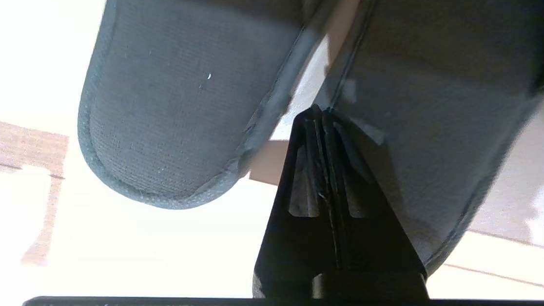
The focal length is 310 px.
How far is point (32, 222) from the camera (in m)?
0.22
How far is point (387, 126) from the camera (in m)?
0.14
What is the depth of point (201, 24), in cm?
12.5
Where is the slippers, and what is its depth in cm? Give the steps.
Pixel: (175, 101)
Edges: (96, 40), (293, 89)
Size in pixels = sqrt((293 - 96)**2 + (89 - 40)**2) = 203 px
Actual size ~ 8.2 cm
Depth = focal length * actual size / size in pixels = 310 * 8.2 / 203 = 12.5 cm
